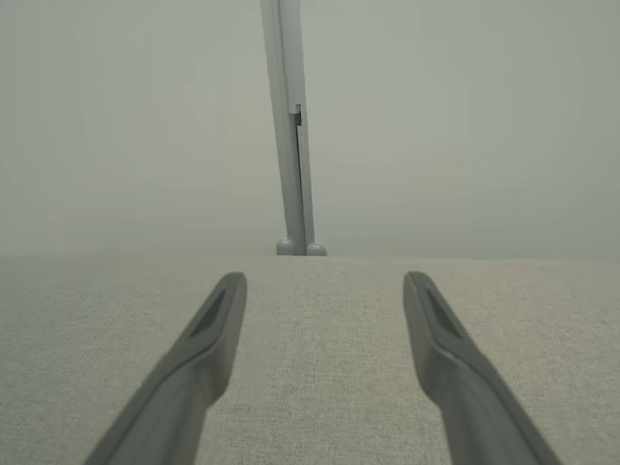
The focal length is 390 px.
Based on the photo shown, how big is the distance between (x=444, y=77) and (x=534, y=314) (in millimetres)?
422

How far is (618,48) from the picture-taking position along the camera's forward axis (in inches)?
21.94

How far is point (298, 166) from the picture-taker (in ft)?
2.441

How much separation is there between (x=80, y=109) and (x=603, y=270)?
0.890 metres

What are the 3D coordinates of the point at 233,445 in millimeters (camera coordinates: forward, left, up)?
(233, 47, -131)

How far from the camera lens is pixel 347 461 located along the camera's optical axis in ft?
0.723

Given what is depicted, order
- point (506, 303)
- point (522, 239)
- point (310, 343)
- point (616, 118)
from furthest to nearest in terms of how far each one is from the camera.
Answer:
point (522, 239)
point (616, 118)
point (506, 303)
point (310, 343)

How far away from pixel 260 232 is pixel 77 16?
0.502 meters

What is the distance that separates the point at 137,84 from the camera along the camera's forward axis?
0.726 m

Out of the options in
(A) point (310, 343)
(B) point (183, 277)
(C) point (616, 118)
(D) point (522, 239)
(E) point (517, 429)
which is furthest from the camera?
(D) point (522, 239)

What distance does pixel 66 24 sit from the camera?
2.299 feet

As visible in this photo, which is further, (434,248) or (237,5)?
(434,248)

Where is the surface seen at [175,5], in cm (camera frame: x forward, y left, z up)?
(65.9, 22.4, 37.8)

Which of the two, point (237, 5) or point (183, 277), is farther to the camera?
point (237, 5)

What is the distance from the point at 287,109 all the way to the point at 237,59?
117mm

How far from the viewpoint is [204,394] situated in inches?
3.00

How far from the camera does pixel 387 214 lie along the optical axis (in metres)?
0.734

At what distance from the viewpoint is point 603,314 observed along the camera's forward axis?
34.2cm

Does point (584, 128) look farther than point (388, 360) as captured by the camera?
Yes

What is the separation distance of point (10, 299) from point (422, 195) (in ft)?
2.026

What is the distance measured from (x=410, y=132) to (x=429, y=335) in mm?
628

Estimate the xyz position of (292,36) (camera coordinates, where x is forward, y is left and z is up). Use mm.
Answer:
(641, 29, 317)

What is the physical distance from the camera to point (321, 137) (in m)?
0.697
